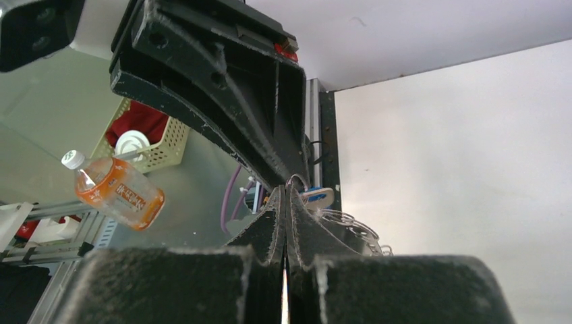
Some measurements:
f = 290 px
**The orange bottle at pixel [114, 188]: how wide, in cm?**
9.8 centimetres.

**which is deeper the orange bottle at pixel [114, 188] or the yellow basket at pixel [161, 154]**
The yellow basket.

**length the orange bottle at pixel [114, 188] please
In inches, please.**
7.7 inches.

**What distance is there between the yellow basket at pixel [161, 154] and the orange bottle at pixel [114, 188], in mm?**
160 millimetres.

